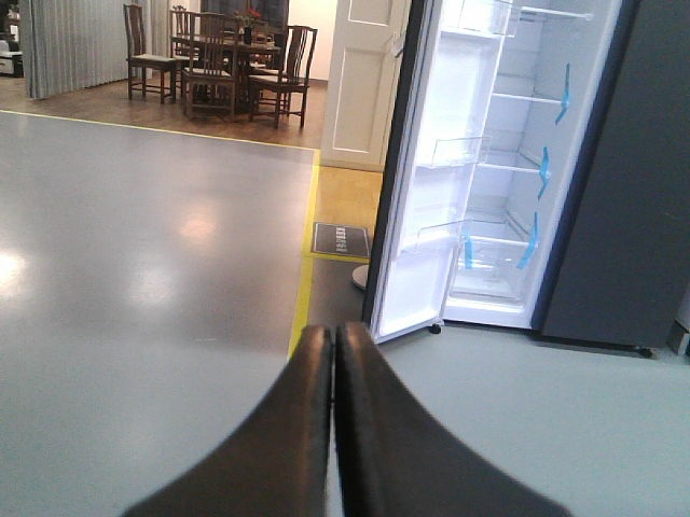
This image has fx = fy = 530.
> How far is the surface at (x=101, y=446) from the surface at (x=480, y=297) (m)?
~1.39 m
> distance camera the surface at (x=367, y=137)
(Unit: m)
About 4.21 m from the camera.
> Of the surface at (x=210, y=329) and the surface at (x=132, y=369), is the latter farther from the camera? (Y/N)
N
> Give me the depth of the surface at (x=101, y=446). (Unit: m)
Roughly 1.31 m.
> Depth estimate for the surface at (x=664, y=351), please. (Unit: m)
That's 2.07 m.
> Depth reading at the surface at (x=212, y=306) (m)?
It's roughly 2.00 m from the lens.
